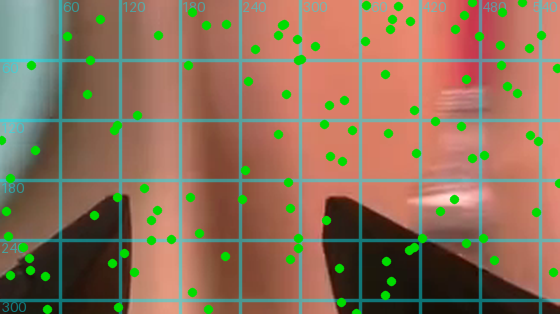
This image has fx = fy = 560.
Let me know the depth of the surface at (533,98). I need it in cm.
24.6
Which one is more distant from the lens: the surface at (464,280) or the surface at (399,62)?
surface at (399,62)
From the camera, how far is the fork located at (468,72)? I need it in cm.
24.6
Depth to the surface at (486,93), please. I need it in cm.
24.6
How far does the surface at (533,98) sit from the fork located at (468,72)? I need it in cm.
2.8
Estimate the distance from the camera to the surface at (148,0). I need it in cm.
24.2
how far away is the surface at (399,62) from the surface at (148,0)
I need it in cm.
11.3
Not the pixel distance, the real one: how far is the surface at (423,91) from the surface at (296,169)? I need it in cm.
6.3
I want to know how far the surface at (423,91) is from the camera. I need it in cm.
24.5
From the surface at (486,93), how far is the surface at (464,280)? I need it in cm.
18.5
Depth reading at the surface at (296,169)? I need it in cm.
24.2
